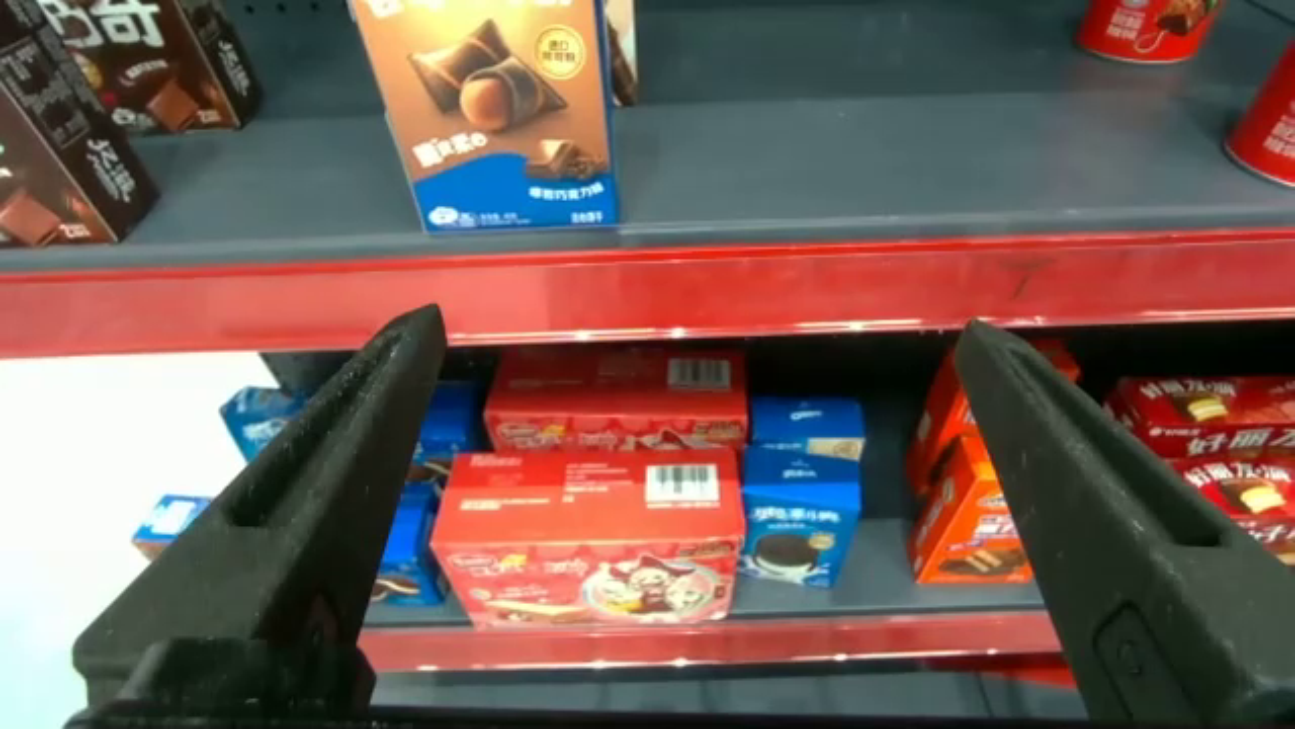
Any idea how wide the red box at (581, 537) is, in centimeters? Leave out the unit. 15.7
